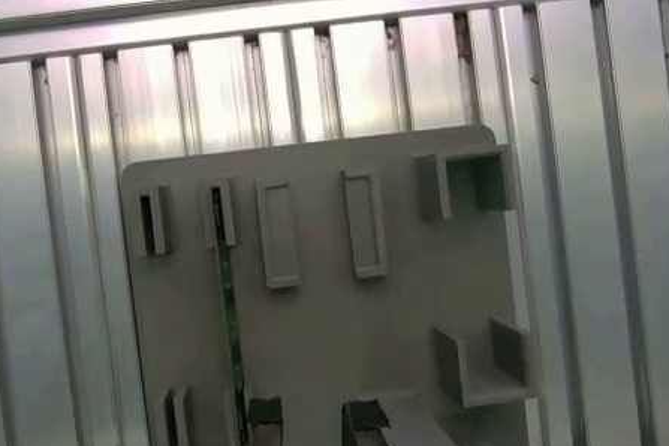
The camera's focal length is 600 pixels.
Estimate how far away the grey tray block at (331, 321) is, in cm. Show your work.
Real span: about 20.4 cm
Endpoints: (139, 342), (511, 302)
Span in the image = sqrt((511 - 139)^2 + (342 - 302)^2) = 374 px
Distance from the camera = focal length * real span / span in the image = 600 * 20.4 / 374 = 32.7 cm
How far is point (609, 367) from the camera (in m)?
0.333
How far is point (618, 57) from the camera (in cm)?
33.5
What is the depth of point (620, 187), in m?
0.336
